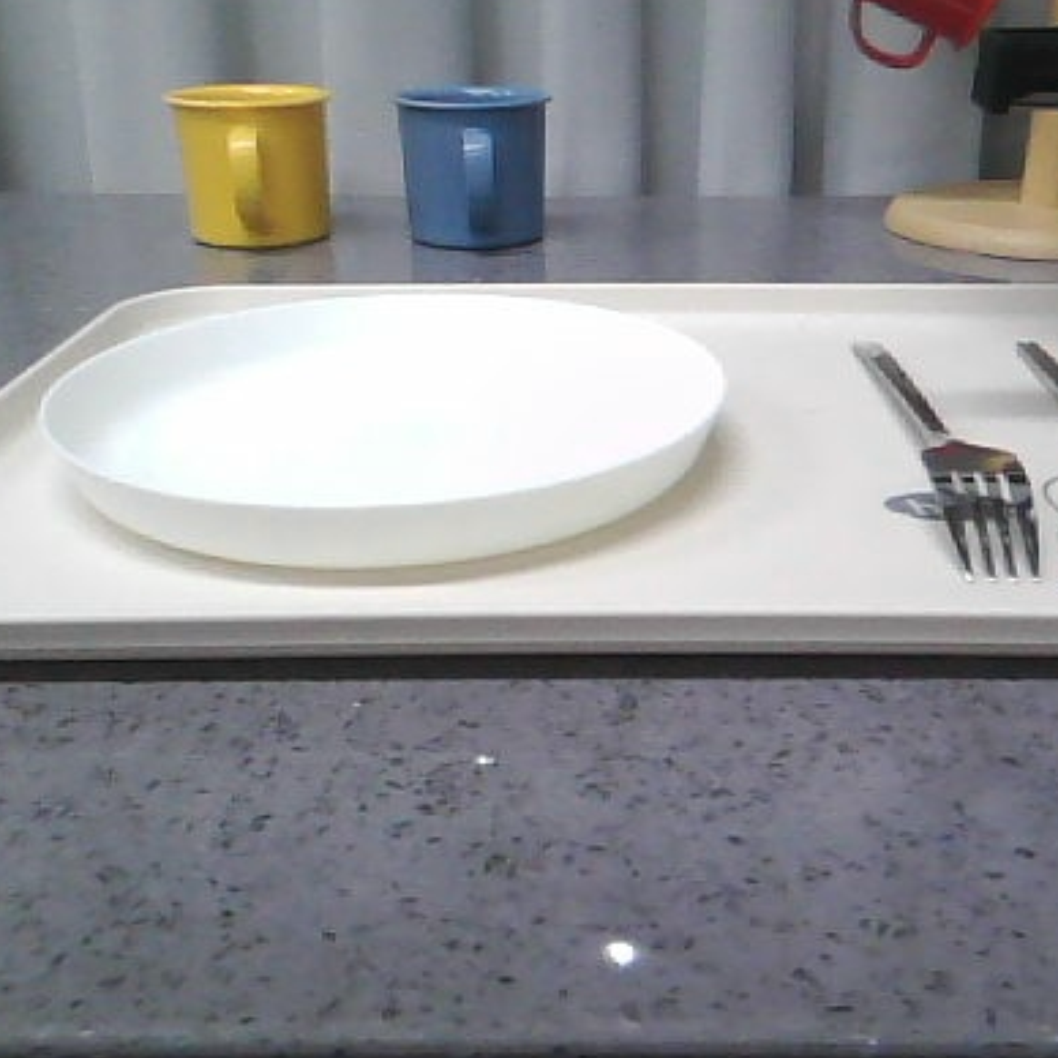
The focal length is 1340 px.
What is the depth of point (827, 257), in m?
0.811
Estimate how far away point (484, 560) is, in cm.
30.6
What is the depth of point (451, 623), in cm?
26.2
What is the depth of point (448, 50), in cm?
75.7
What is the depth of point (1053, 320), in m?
0.501
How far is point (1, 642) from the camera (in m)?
0.265
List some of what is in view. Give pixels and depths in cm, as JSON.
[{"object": "white round plate", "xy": [211, 410], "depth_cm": 41.3}, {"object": "blue mug", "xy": [475, 156], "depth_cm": 60.0}, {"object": "yellow mug", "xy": [254, 156], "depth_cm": 60.6}]
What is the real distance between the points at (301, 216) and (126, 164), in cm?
19.4
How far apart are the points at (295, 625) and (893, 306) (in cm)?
31.0
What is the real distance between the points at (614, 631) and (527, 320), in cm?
21.1
